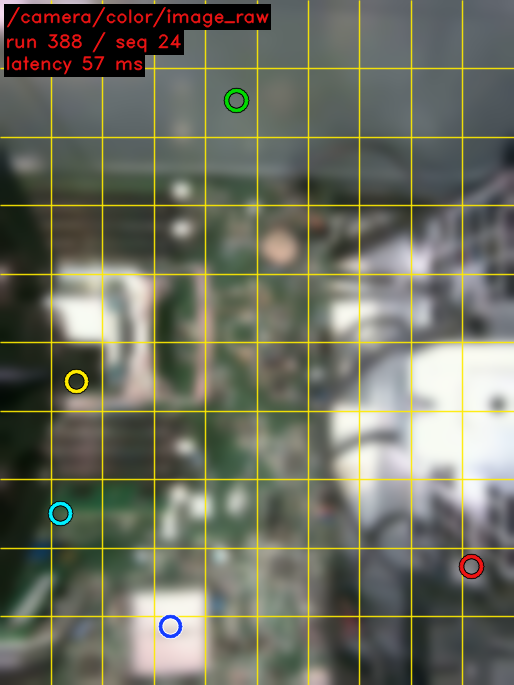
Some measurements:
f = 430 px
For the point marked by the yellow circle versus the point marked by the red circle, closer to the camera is the point marked by the yellow circle.
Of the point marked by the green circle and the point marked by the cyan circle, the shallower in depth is the point marked by the green circle.
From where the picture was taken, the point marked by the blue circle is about twenty-three centimetres away.
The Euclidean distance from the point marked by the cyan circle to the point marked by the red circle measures twenty centimetres.
